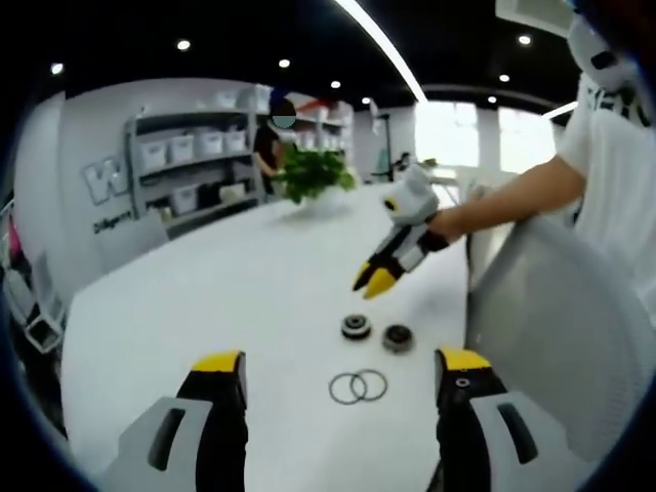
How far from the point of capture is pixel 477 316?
0.311m

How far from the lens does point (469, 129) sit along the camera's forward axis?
143.34 inches

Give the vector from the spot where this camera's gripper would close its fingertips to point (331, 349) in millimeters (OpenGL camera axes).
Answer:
(-9, -76, -165)

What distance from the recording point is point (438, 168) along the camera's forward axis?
3.947 meters

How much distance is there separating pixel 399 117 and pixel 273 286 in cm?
537.0

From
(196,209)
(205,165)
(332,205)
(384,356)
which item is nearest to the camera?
(384,356)

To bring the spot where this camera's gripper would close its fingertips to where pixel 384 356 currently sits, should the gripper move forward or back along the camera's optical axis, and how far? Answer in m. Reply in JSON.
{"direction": "forward", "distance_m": 0.143}

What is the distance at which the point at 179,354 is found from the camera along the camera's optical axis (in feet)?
0.845

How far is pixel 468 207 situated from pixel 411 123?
16.977 ft

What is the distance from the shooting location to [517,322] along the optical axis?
0.210m

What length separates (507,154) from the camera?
3329 mm

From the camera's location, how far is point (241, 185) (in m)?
2.465

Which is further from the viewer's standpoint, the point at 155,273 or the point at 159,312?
the point at 155,273

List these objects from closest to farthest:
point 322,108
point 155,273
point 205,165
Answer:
1. point 155,273
2. point 205,165
3. point 322,108

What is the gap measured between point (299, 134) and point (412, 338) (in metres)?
3.597

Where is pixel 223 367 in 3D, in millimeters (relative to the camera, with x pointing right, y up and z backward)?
(-54, -56, -85)

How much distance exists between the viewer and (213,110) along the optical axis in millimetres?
1684

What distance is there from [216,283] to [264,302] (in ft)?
0.563

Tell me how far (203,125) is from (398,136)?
4.163 m

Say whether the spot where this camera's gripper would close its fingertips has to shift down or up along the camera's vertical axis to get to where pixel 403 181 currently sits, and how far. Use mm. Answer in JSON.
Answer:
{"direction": "up", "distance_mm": 157}

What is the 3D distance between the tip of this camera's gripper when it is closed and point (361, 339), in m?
0.191

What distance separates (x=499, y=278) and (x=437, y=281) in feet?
0.447

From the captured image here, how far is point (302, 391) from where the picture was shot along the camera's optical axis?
0.718 ft

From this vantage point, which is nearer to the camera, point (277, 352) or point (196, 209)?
point (277, 352)

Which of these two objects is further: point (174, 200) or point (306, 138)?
point (306, 138)

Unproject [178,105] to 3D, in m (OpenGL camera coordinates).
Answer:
(-1.965, 1.840, -1.729)

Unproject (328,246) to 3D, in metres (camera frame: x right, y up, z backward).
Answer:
(-0.019, 0.014, -0.621)
